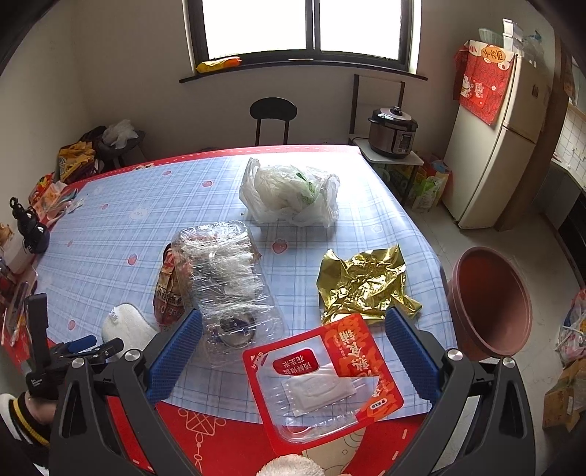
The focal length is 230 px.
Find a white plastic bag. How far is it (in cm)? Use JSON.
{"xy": [289, 194], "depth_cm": 36.6}
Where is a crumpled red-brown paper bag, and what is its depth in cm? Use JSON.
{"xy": [170, 289], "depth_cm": 24.9}
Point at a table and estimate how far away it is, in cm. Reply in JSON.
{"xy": [110, 234], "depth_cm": 42.1}
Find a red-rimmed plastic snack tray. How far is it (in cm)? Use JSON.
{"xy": [322, 380], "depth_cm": 23.6}
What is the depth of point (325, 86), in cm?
113.1
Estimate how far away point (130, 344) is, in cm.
24.4
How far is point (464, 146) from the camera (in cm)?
112.3
